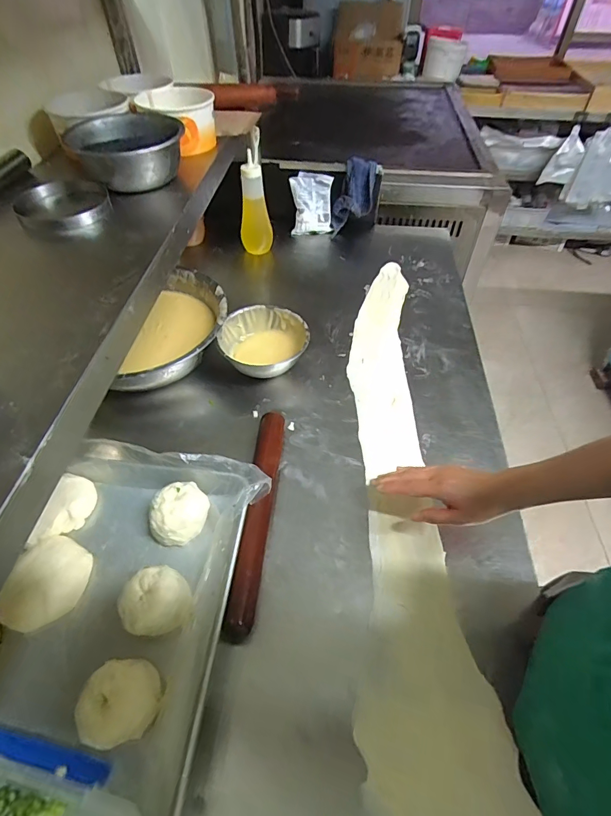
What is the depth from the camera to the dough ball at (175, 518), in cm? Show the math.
Opposite edges: (179, 482), (179, 546)
Actual size across the line of sight ~ 8.9 cm
Size in pixels = 546 - 482 = 64 px
Focal length ~ 410 px
Depth = focal length * actual size / size in pixels = 410 * 8.9 / 64 = 57.0 cm
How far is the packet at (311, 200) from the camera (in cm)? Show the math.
Opposite edges: (311, 172), (311, 234)
Actual size across the line of sight ~ 16.3 cm
Size in pixels = 234 - 172 = 62 px
Depth = focal length * actual size / size in pixels = 410 * 16.3 / 62 = 107.8 cm
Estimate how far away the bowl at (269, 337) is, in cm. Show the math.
Opposite edges: (216, 339), (310, 339)
Actual size across the line of sight ~ 17.6 cm
Size in pixels = 310 - 216 = 94 px
Depth = focal length * actual size / size in pixels = 410 * 17.6 / 94 = 76.8 cm
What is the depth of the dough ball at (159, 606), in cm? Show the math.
Opposite edges: (117, 601), (192, 601)
Actual size across the line of sight ~ 9.0 cm
Size in pixels = 192 - 117 = 75 px
Depth = focal length * actual size / size in pixels = 410 * 9.0 / 75 = 49.2 cm
